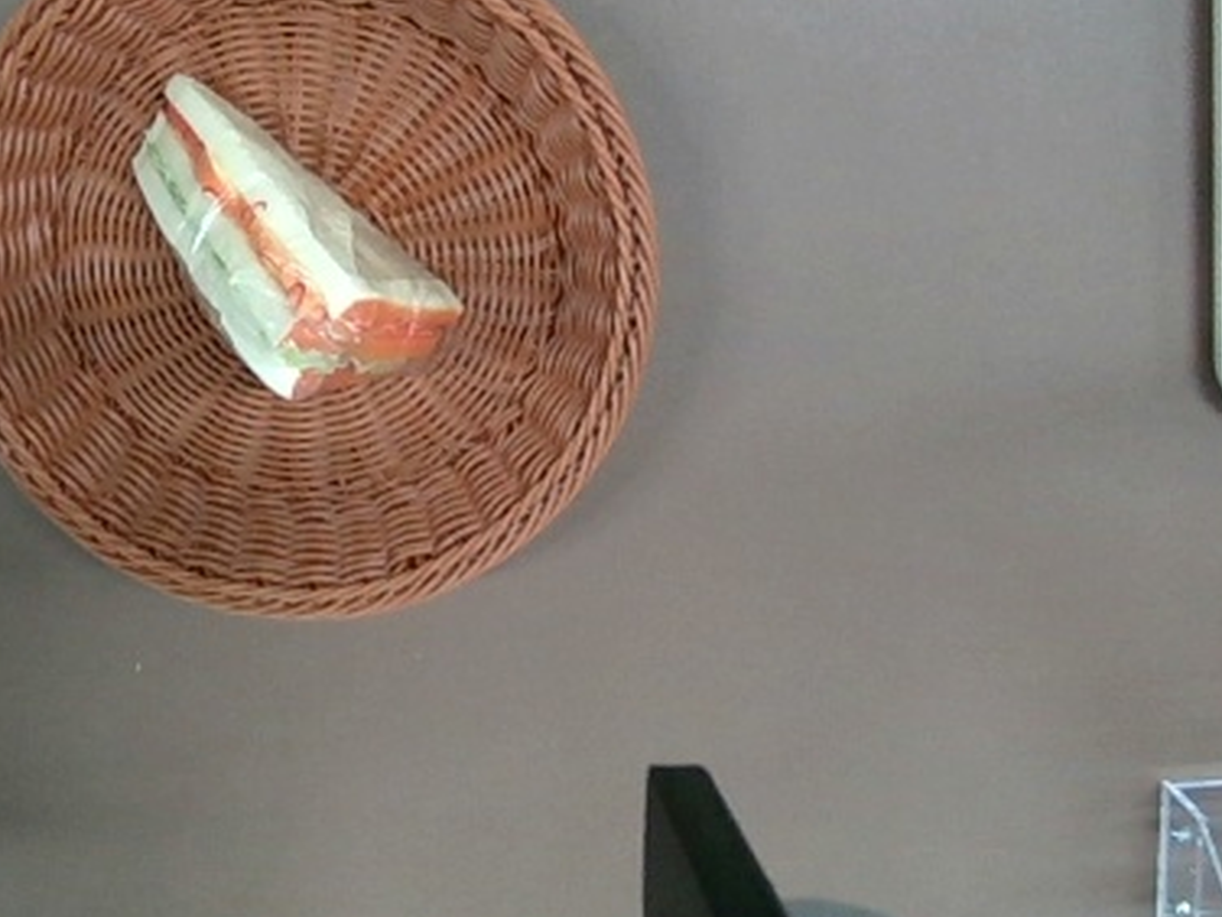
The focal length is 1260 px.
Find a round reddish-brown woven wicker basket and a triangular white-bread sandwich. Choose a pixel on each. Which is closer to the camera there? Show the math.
Round reddish-brown woven wicker basket: at (66, 434), depth ≈ 54.2 cm
Triangular white-bread sandwich: at (287, 245), depth ≈ 44.6 cm
Compare the depths: 44.6 < 54.2
Closer to the camera: triangular white-bread sandwich
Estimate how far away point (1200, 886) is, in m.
0.618
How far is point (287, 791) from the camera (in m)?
0.617
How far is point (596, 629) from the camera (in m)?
0.595
